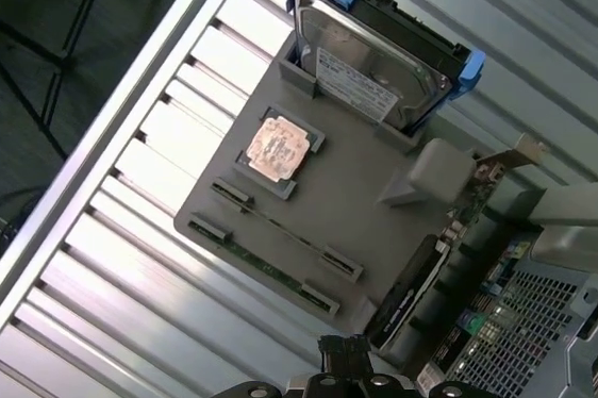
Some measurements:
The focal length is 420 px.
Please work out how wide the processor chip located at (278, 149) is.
4.4 cm
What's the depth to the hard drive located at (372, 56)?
23.6 cm
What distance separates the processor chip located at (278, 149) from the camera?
34.9 cm
